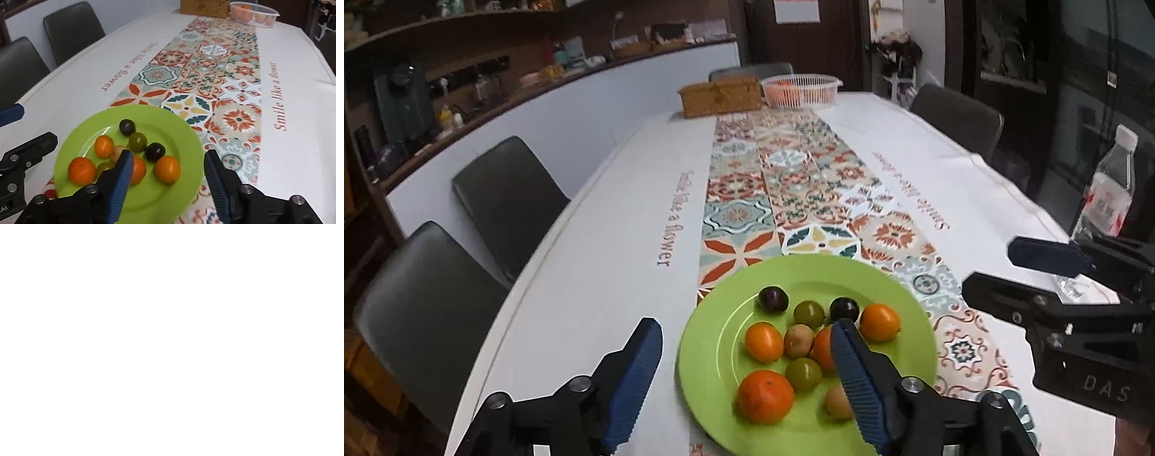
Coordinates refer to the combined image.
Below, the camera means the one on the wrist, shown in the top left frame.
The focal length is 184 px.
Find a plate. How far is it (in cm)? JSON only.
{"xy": [183, 137], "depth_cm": 26.2}
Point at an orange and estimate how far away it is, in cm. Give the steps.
Position in the image: (168, 169)
Edge pixels: (158, 159), (177, 180)
Apparent size = √((177 - 158)² + (180 - 159)²) = 28 px
Real size ≈ 3.5 cm
Depth = focal length · real size / apparent size = 184 · 3.5 / 28 = 23.0 cm
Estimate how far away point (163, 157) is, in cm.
22.3
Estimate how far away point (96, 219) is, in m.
0.064
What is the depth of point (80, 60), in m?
0.530
